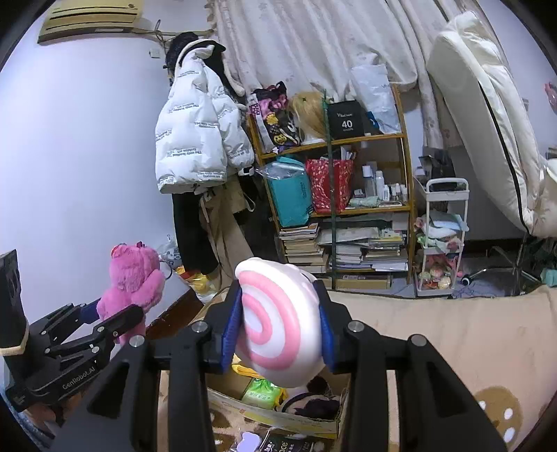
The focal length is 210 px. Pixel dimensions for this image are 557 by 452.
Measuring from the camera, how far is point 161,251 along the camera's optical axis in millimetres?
1058

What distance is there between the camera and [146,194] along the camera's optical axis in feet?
3.36

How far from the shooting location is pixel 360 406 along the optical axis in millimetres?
40

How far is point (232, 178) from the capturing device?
3.506 ft

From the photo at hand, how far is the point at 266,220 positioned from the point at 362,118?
28.78 inches

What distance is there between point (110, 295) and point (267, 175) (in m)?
0.86

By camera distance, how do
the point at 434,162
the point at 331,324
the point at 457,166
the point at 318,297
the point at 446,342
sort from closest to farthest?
the point at 331,324, the point at 318,297, the point at 446,342, the point at 434,162, the point at 457,166

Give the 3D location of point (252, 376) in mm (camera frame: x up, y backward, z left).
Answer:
(-222, -271, 39)

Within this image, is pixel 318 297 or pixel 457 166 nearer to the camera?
pixel 318 297

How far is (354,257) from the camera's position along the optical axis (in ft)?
3.40

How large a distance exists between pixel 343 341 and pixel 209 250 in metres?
1.07

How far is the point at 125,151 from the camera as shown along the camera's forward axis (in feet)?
2.96

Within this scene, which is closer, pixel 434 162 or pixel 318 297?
pixel 318 297

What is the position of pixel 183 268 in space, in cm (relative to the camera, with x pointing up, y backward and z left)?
(-20.6, -107.4, 51.1)

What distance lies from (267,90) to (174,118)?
0.42m

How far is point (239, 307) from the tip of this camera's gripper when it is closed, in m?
0.04

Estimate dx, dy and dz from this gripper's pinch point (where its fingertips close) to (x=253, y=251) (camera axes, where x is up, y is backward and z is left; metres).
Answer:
(-0.080, -1.057, 0.135)

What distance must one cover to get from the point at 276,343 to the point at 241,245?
1.05 metres

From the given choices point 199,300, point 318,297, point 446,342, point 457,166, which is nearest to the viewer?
point 318,297

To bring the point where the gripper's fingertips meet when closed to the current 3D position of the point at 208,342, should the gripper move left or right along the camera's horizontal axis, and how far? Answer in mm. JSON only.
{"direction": "left", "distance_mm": 28}

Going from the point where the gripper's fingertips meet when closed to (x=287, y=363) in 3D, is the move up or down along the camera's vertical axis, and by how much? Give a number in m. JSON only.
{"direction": "down", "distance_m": 0.024}

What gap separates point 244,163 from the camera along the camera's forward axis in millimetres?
919

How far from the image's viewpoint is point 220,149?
0.78 m

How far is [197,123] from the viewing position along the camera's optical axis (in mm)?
719

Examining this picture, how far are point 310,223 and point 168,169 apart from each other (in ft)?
2.27

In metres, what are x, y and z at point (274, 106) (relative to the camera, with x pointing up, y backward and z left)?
(0.557, -0.845, 0.016)

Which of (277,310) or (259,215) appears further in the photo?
(259,215)
